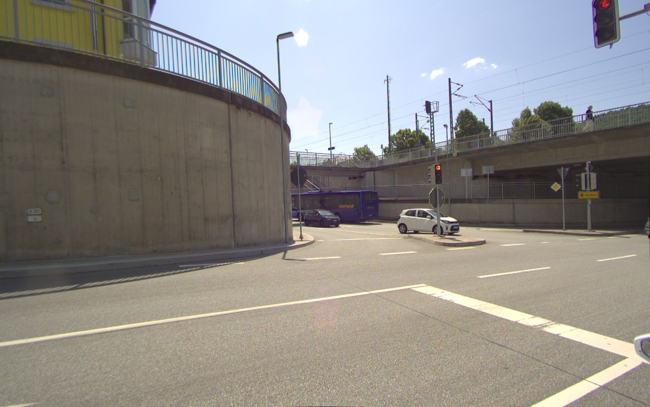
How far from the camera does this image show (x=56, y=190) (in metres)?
7.48

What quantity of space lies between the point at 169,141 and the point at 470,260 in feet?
28.9

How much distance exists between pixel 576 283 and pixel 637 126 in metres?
20.7

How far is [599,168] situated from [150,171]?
38.8 meters

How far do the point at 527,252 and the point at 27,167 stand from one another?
1360 centimetres

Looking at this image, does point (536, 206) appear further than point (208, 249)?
Yes

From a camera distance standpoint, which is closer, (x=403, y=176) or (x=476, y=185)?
(x=476, y=185)

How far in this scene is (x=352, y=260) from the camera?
857 centimetres

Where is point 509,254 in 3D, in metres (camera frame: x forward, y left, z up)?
(10.35, -5.65, -1.43)

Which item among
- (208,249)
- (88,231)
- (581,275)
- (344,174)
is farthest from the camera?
(344,174)

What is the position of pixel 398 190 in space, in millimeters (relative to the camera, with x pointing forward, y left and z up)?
(37359, -8019, 1723)

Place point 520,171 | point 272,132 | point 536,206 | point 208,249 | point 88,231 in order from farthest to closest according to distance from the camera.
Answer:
point 520,171, point 536,206, point 272,132, point 208,249, point 88,231

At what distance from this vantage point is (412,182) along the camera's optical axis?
3153 cm

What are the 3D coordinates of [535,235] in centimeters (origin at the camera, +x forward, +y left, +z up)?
(1671, -1043, -143)

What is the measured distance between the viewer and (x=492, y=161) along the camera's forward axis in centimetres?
2971

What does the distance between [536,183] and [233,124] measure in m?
33.1

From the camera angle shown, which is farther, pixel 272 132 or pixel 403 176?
pixel 403 176

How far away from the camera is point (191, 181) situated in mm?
9690

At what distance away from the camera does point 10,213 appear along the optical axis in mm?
7082

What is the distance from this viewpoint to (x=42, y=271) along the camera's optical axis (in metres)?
6.50

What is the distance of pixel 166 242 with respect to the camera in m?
9.08

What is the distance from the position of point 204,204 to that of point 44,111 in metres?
4.17

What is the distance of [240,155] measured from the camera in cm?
1143
